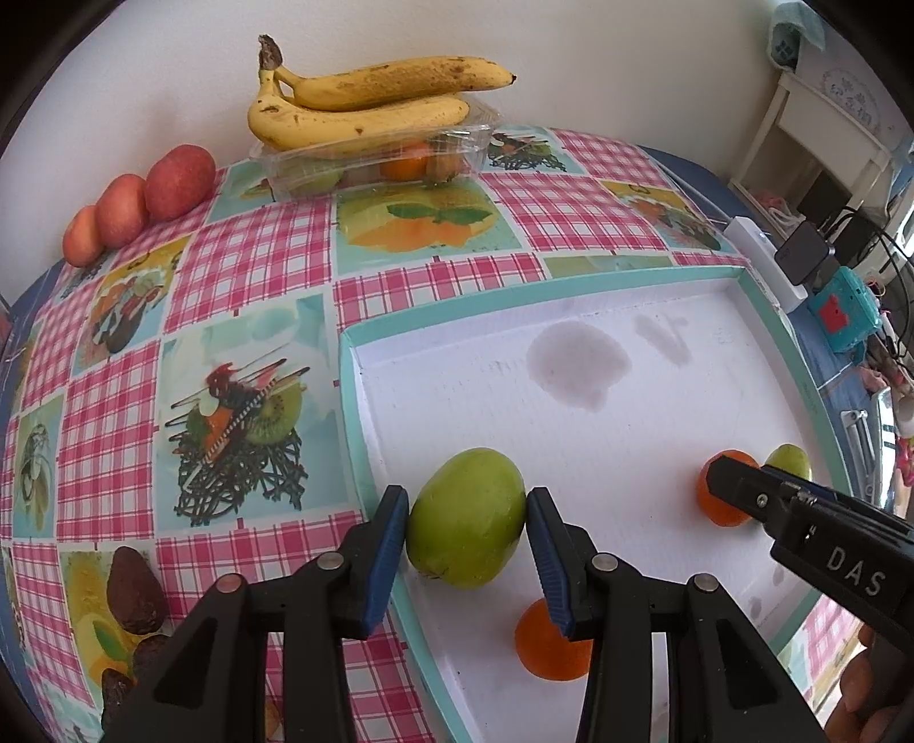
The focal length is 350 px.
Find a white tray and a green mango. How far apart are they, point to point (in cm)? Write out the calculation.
White tray: pixel (433, 380), depth: about 16.5 cm
Green mango: pixel (464, 524), depth: about 10.2 cm
Gap in the image plane: about 5.0 cm
Depth gap = 16.5 - 10.2 = 6.3 cm
Total distance = sqrt(gap in the image plane^2 + depth gap^2) = sqrt(5.0^2 + 6.3^2) = 8.0 cm
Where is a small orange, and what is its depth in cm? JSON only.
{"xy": [553, 659], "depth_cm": 9.6}
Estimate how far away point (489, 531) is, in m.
0.103
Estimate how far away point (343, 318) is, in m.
0.177
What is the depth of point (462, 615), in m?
0.124
